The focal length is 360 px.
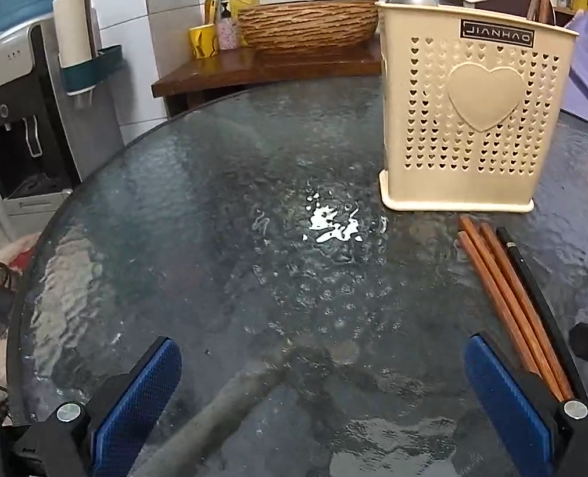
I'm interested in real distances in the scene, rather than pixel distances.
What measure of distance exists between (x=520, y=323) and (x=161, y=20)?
102.9 centimetres

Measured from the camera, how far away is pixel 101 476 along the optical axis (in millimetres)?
57

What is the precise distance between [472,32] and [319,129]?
0.257 m

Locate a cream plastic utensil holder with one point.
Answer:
(476, 106)

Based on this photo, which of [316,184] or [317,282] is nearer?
[317,282]

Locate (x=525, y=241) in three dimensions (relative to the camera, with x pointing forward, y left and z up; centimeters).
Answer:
(22.9, -17.4, -0.3)

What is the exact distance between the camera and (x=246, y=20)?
0.762 metres

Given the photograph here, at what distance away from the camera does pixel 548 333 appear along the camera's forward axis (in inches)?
6.37

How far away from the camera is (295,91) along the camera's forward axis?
1.830 ft

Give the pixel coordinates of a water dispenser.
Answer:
(17,123)

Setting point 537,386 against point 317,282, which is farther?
point 317,282

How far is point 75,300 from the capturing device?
22.9cm

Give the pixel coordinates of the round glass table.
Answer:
(237, 251)

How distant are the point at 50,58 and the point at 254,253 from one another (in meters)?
0.731

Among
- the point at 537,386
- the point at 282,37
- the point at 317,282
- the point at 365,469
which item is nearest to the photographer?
the point at 537,386

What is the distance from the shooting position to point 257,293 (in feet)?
0.728

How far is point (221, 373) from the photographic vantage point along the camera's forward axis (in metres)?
0.179

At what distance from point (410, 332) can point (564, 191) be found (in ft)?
0.791

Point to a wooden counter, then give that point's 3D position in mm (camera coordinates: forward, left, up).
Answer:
(266, 68), at (758, 68, 391)

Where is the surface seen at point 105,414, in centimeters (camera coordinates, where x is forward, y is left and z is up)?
(6.9, 4.6, -4.2)

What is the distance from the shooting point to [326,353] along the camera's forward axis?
7.21 inches
